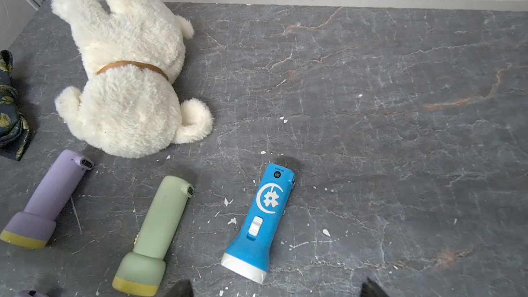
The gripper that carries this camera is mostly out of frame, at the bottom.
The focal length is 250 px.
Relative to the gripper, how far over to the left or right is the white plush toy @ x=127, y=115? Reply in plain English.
Measured sideways from the fingers, the position of the white plush toy @ x=127, y=115 is 0.174 metres left.
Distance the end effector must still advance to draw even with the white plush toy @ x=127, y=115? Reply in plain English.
To be level with the white plush toy @ x=127, y=115, the gripper must still advance 0.202 metres.
